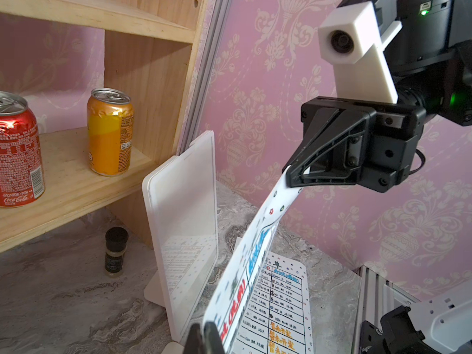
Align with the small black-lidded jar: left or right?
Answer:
left
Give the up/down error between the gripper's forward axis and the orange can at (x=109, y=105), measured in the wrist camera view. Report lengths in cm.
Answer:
4.9 up
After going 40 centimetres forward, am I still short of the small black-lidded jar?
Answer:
no
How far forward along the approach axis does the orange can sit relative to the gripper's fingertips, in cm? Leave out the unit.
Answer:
27.9
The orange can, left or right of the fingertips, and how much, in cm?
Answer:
12.9 left
